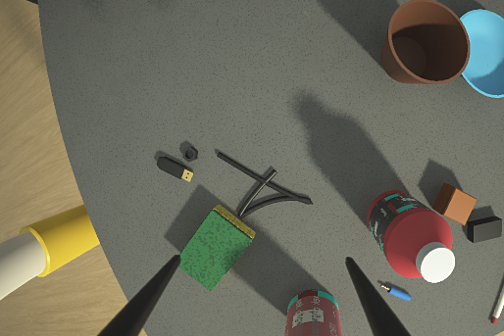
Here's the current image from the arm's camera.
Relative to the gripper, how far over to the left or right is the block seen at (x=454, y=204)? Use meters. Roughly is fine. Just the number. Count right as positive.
0.20
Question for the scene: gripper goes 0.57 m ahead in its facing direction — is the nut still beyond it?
no
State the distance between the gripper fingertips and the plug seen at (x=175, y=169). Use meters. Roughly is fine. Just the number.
0.26
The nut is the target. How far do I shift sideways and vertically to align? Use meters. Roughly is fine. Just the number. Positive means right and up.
-0.10, 0.01
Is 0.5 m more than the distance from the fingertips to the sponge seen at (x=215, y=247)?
yes
